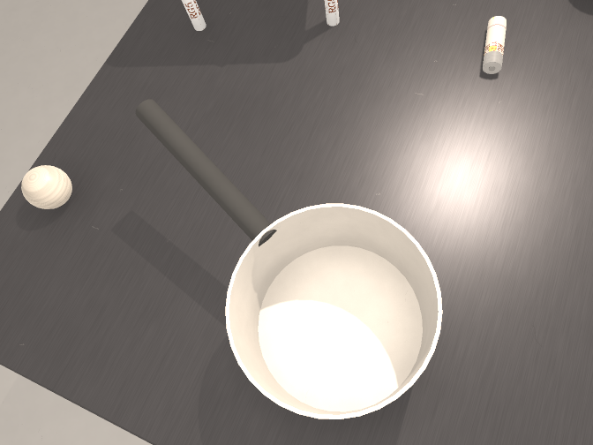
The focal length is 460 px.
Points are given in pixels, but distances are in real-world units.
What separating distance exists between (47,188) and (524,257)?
504 mm

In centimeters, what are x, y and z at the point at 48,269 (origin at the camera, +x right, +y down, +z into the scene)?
(-27.3, 5.2, 51.6)

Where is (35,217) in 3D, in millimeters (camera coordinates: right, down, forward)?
(-303, -6, 545)

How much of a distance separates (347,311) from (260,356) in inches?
3.64

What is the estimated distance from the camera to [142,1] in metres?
1.665

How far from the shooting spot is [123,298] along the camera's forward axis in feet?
1.603

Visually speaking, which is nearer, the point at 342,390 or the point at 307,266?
the point at 342,390

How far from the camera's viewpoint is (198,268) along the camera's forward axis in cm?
48.9

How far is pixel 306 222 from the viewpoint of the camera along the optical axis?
41.2 centimetres

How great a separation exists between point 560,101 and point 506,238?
0.182 m

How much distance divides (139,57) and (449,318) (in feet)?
1.671

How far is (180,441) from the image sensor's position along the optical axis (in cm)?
42.5

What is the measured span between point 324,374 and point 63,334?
274mm

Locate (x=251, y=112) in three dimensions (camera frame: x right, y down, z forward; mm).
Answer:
(-55, -134, 558)

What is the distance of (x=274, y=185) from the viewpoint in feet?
1.686

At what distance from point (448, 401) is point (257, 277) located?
205mm

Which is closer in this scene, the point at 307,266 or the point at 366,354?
the point at 366,354

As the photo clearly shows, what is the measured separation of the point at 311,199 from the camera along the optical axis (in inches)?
19.69

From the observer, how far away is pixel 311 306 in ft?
1.477

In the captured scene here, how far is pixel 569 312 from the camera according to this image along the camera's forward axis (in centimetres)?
41.5
